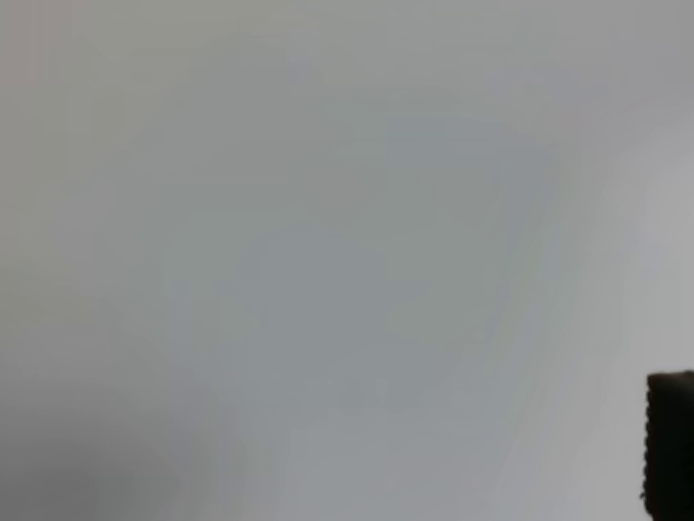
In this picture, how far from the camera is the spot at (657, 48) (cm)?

Maybe 47.9 centimetres.

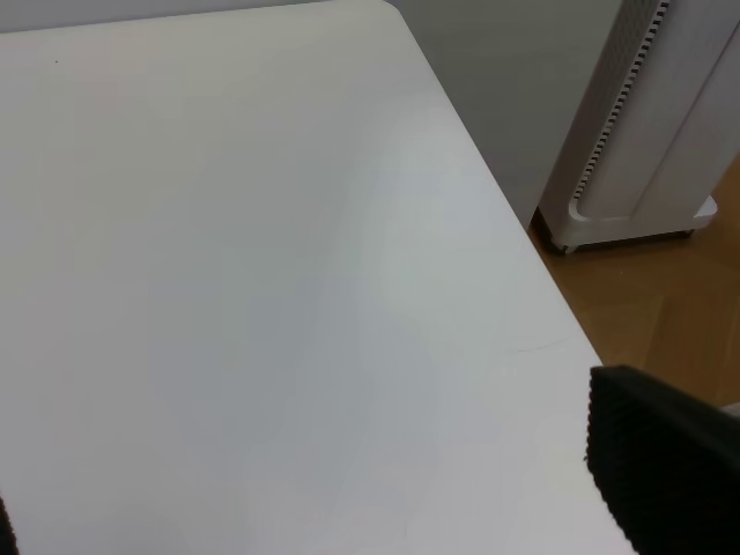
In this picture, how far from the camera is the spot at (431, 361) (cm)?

Maybe 39.2 centimetres.

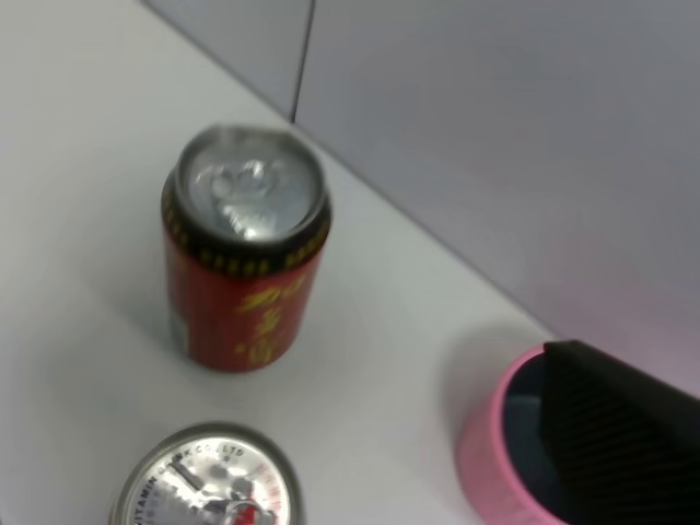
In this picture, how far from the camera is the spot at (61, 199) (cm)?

Maybe 34.2 centimetres.

